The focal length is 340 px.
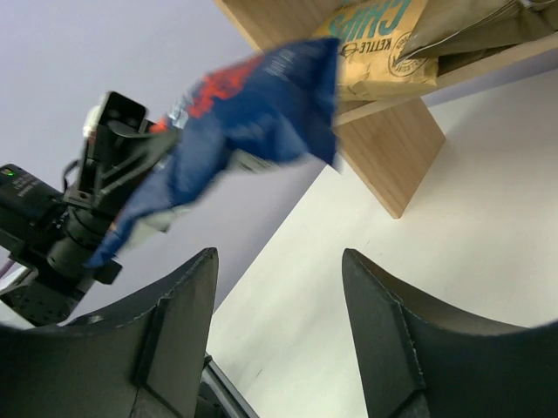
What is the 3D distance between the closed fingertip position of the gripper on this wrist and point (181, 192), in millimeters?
61

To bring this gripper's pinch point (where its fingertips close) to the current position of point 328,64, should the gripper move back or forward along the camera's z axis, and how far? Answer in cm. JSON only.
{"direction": "forward", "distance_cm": 2.6}

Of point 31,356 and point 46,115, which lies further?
point 46,115

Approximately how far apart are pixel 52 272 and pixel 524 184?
558 mm

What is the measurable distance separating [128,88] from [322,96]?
0.71 m

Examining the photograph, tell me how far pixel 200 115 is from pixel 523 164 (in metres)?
0.48

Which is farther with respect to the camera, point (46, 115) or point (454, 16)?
point (46, 115)

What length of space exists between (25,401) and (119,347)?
1.8cm

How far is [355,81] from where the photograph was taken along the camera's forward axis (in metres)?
0.36

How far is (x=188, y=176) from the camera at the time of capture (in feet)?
0.54

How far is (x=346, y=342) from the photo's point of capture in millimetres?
465

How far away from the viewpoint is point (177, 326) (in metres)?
0.10

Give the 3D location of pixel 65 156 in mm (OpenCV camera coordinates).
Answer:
(-441, -115, 687)

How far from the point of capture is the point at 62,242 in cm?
30.2

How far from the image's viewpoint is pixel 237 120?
0.479ft

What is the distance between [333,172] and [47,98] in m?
0.65

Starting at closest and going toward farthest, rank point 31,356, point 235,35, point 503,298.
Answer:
point 31,356, point 503,298, point 235,35

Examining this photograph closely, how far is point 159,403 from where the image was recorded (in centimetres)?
8.2

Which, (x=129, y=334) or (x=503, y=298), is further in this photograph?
(x=503, y=298)

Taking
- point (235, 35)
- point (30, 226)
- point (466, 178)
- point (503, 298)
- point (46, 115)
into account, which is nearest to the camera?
point (30, 226)

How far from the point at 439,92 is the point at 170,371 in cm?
80.9

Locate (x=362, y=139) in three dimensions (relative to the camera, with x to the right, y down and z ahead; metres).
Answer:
(0.123, -0.113, 0.527)

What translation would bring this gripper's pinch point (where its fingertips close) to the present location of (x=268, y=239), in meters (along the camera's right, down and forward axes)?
(-0.036, 0.053, 0.758)

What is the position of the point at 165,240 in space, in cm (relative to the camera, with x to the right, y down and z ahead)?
(-26.8, 6.4, 78.0)

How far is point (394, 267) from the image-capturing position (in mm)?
501

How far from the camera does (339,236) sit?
0.66 m

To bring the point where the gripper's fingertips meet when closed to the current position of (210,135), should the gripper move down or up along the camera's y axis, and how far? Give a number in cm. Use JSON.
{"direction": "up", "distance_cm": 5.4}
